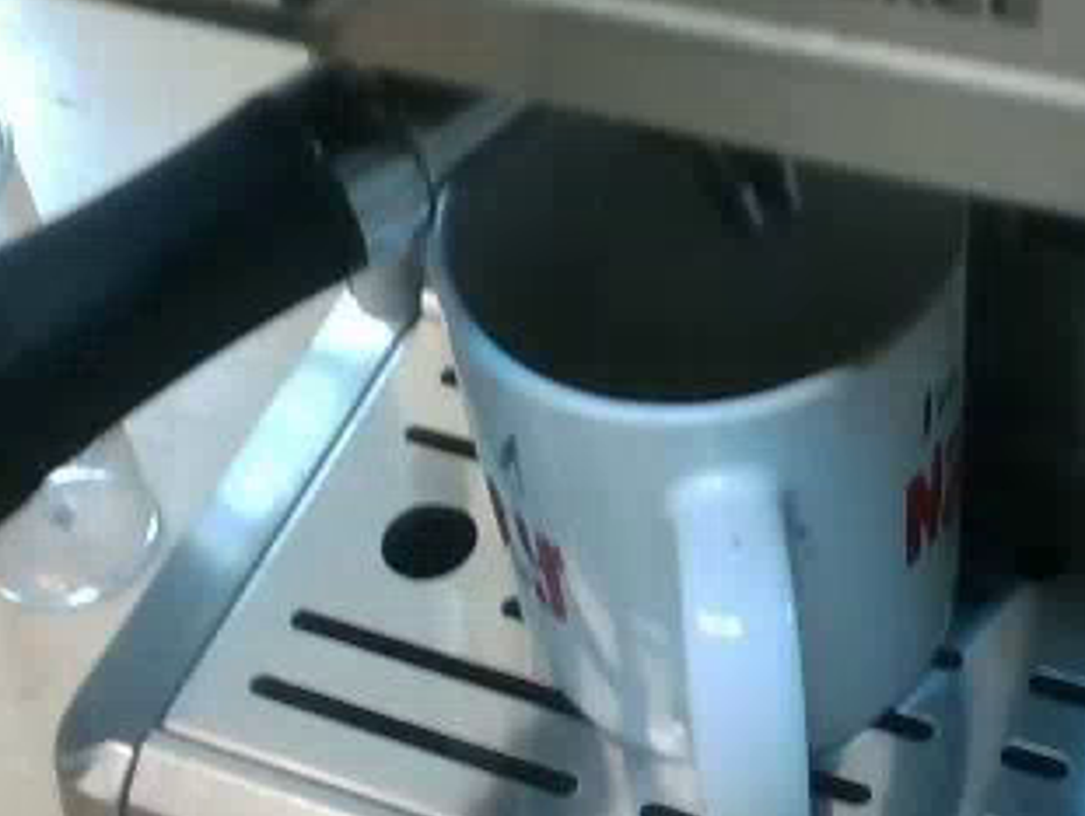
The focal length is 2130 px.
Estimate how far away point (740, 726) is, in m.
0.292
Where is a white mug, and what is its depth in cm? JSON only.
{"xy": [698, 474], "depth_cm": 30.5}
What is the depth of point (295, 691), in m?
0.391
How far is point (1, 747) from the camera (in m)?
0.459
